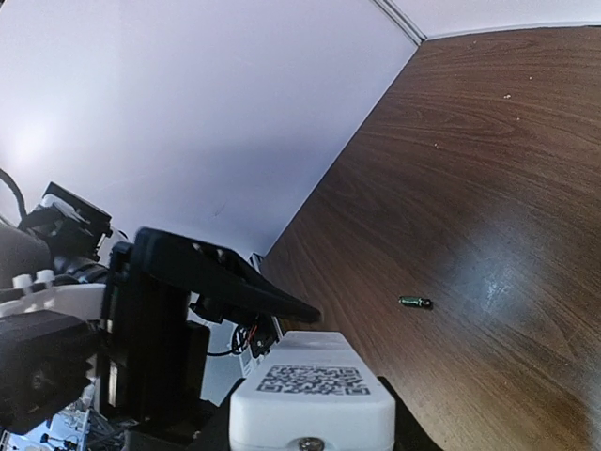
The range from the camera to the surface at (x=496, y=248) is 30.2 cm.
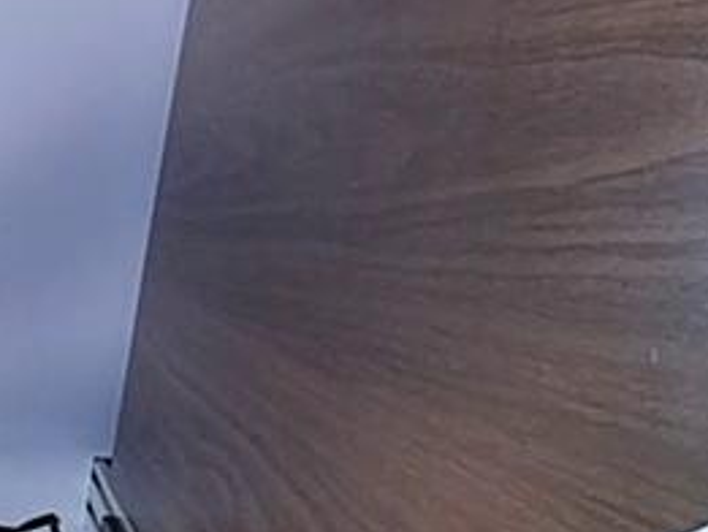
The range from the camera to the surface at (x=20, y=112) is 73.7 cm.
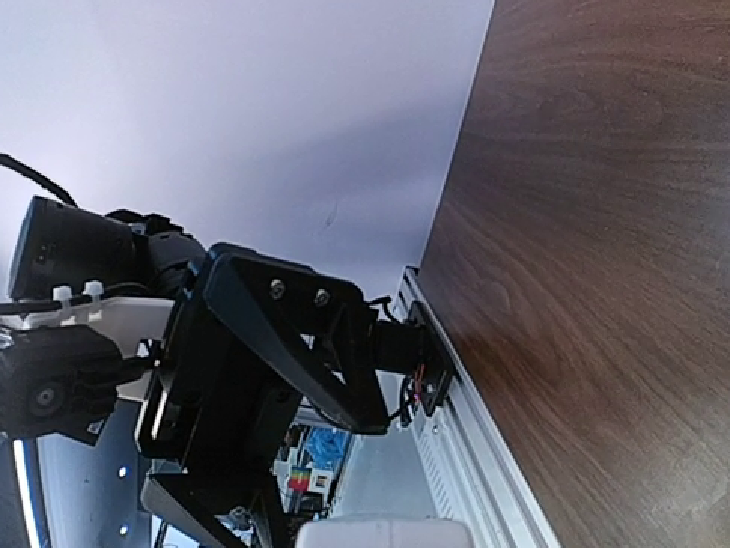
The range from the camera to the surface at (x=488, y=484) is 39.1 cm.
